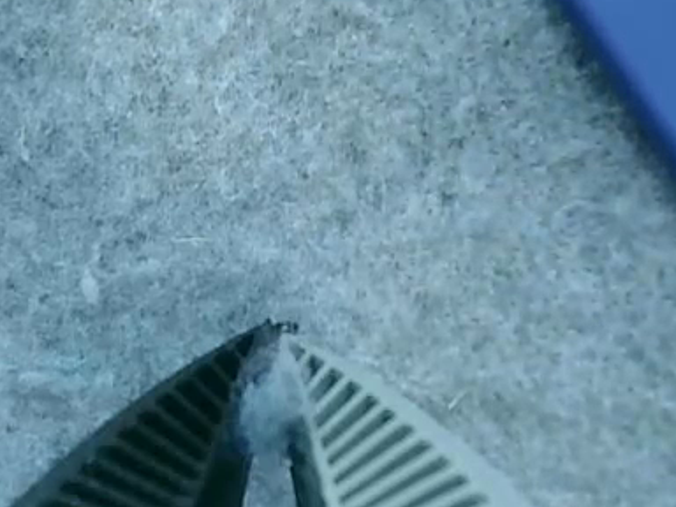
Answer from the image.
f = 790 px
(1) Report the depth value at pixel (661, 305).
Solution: ~4.7 in
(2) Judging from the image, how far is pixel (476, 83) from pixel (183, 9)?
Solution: ~2.1 in
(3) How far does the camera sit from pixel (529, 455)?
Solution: ~4.8 in
